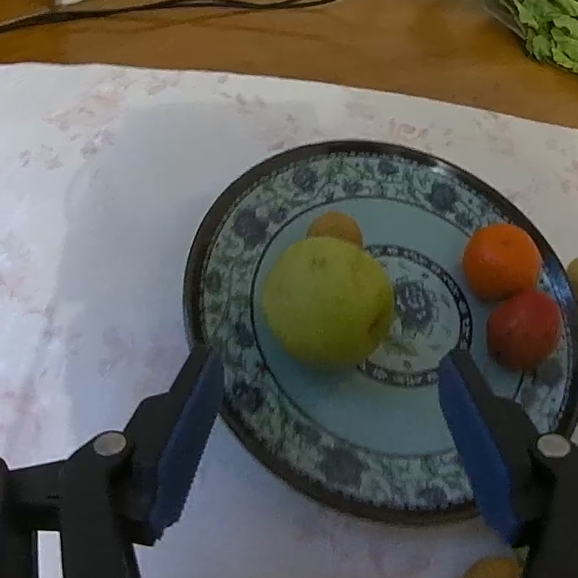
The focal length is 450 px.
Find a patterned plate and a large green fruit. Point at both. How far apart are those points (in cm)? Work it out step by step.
Patterned plate: pixel (360, 438), depth ≈ 14.8 cm
Large green fruit: pixel (328, 300), depth ≈ 13.9 cm
Offset across the image ≈ 5.3 cm
Depth offset = 14.8 - 13.9 = 0.9 cm
Total distance = sqrt(offset across the image^2 + depth offset^2) = sqrt(5.3^2 + 0.9^2) = 5.4 cm
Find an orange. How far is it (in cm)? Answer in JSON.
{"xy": [499, 263], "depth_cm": 18.1}
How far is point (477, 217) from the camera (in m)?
0.224
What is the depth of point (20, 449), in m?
0.118
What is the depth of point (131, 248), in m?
0.178
